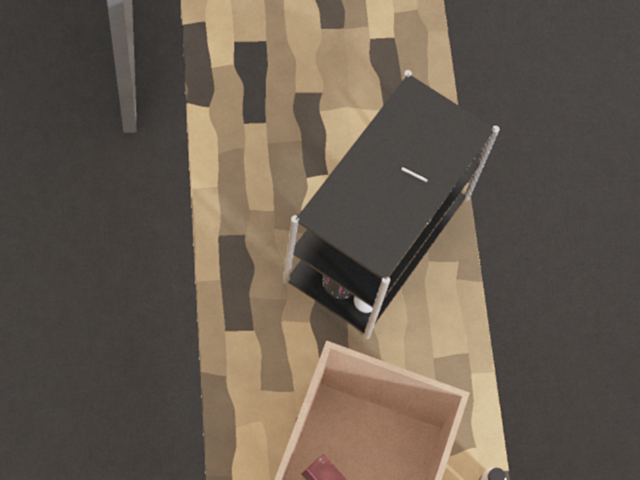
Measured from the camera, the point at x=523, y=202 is 347 cm away.
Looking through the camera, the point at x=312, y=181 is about 268 cm away.
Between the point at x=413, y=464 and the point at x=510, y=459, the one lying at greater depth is the point at x=510, y=459.
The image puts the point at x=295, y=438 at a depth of 226 cm.
